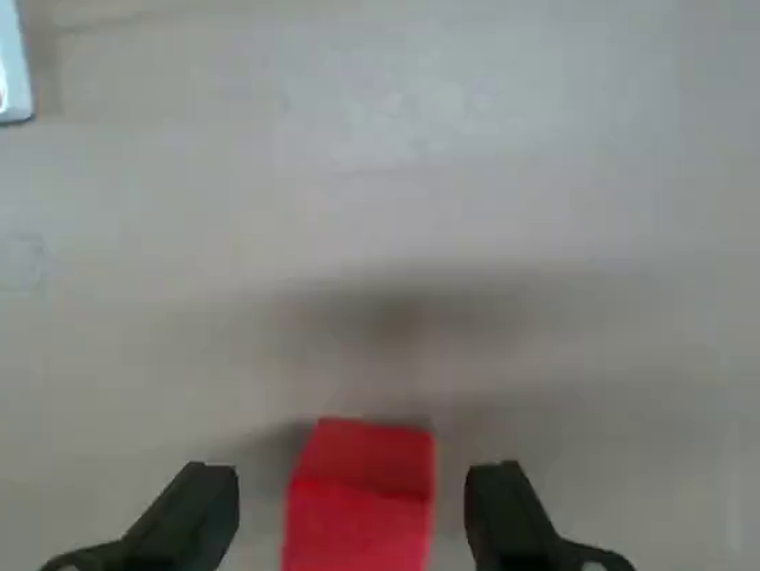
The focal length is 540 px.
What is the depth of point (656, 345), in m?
0.207
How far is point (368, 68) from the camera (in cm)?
19.6
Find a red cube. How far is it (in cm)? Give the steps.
Pixel: (357, 517)
Opposite edges: (285, 507), (432, 526)
Apparent size = √((432 - 285)² + (526 - 507)²) = 148 px
Physical size ≈ 4.6 cm
Depth = focal length × physical size / apparent size = 540 × 4.6 / 148 = 16.8 cm
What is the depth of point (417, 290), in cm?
20.9
